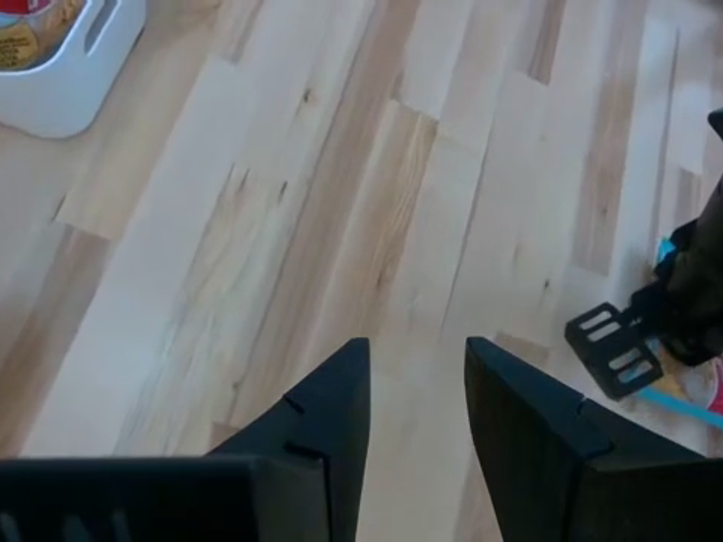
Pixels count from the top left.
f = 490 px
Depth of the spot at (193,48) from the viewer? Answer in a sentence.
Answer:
The camera is 34.2 centimetres from the spot at (193,48).
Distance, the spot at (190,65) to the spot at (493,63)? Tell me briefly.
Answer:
Straight line: 24.6 centimetres.
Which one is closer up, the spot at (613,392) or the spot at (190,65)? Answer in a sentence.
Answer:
The nearer one is the spot at (613,392).
